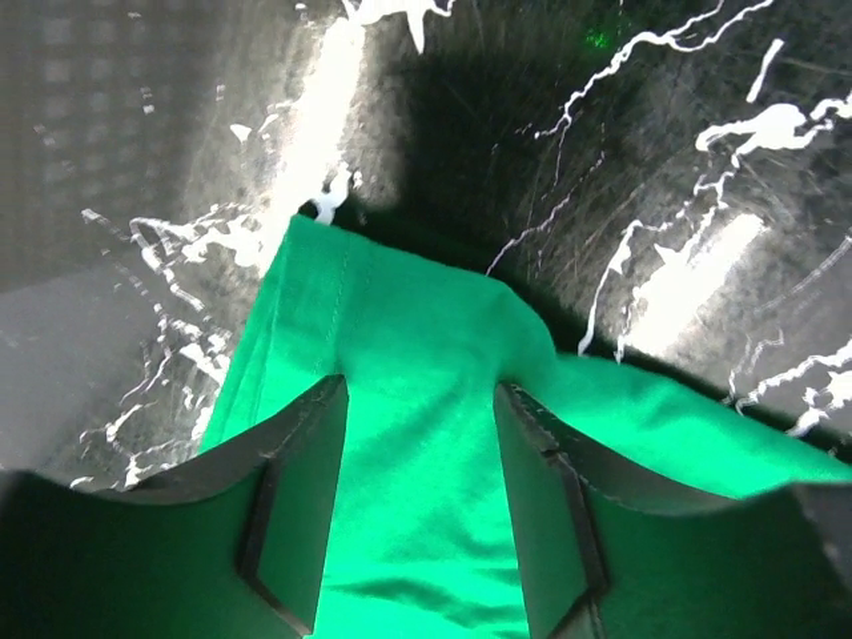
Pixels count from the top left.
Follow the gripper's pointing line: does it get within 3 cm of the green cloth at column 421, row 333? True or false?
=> True.
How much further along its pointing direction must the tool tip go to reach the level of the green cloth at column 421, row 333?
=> Around 7 mm.
